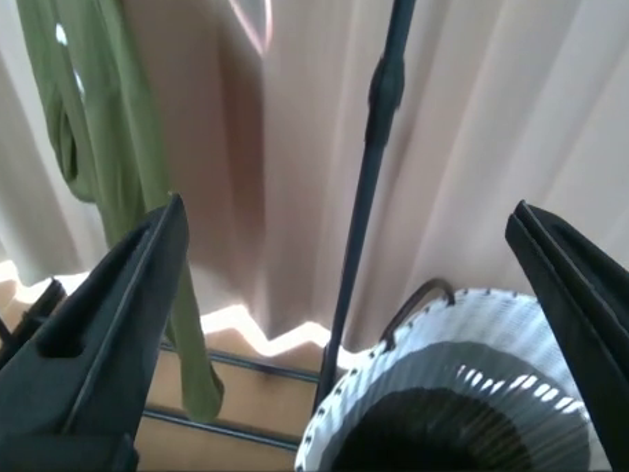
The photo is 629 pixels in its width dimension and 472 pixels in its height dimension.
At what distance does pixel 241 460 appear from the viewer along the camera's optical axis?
0.897 meters

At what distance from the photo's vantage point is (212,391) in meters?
0.636

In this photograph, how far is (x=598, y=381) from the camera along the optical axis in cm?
9.2

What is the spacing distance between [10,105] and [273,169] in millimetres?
476

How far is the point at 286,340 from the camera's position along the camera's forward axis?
1070 mm

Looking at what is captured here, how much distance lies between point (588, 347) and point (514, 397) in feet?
2.538

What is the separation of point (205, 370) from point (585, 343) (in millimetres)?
567

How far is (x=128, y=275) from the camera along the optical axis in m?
0.090

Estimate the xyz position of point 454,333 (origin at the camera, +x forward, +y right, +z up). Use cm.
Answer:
(71.2, 22.5, -15.7)

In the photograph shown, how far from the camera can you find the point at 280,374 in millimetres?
1012

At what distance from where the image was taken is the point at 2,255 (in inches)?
43.34

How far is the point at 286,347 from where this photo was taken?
3.476 ft

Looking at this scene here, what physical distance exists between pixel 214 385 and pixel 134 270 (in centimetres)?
58.9

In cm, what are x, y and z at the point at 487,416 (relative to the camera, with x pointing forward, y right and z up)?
(80.4, 31.5, -32.8)

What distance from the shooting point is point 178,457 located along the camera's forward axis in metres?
0.889

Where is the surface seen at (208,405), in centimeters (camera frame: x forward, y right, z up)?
(64.4, -15.3, -24.5)

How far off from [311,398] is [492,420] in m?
0.377
